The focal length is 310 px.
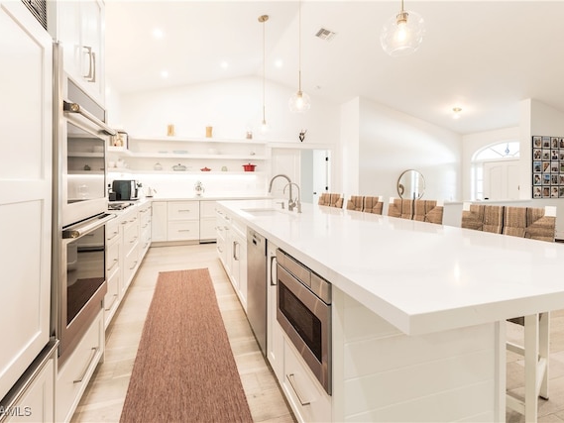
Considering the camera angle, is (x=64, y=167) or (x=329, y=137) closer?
(x=64, y=167)

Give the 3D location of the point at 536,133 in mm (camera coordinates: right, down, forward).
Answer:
(4660, -1432, 5632)

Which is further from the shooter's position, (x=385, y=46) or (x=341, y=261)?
(x=385, y=46)

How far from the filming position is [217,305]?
2.83 meters

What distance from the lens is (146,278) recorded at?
3672 mm

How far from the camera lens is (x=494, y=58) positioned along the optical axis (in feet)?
15.0

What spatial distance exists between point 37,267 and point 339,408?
1103mm

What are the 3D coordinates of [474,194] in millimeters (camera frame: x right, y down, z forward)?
(4829, -422, 7720)

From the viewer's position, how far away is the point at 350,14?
14.3ft

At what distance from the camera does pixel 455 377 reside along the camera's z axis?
1.01 meters

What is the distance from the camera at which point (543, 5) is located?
3586 millimetres

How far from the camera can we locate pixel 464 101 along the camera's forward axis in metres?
5.99

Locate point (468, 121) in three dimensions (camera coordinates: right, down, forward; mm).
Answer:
(4170, -2018, 6878)

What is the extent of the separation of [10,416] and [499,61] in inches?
244

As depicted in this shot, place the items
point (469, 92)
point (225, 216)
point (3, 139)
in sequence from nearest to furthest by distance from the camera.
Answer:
point (3, 139), point (225, 216), point (469, 92)

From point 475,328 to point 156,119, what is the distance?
6.48m

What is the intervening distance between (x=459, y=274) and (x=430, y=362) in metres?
0.35

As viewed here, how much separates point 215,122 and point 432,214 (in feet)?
17.2

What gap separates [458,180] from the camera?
7.80 m

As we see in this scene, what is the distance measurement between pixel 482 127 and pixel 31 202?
8.41m

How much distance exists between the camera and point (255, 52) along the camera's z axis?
5559 millimetres

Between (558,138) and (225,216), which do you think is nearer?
(225,216)

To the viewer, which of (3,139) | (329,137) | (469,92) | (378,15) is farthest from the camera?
(329,137)
